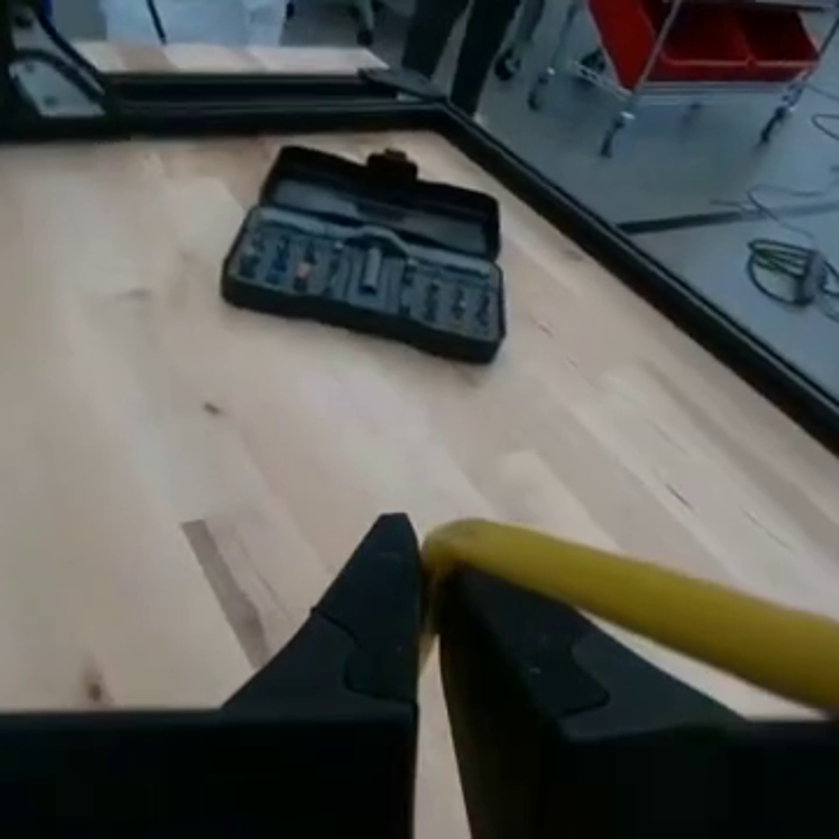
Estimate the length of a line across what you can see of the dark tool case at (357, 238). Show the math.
Actual size ≈ 15.5 cm
Edges: (249, 212), (500, 274)
Apparent size = sqrt((500 - 249)^2 + (274 - 212)^2) = 259 px
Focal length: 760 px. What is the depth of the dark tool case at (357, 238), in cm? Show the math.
Depth = focal length * actual size / apparent size = 760 * 15.5 / 259 = 45.5 cm
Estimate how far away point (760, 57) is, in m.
3.03
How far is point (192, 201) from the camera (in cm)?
48.1
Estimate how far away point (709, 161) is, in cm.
301.6
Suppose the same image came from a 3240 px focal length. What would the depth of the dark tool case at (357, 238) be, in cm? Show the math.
Depth = focal length * actual size / apparent size = 3240 * 15.5 / 259 = 193.9 cm
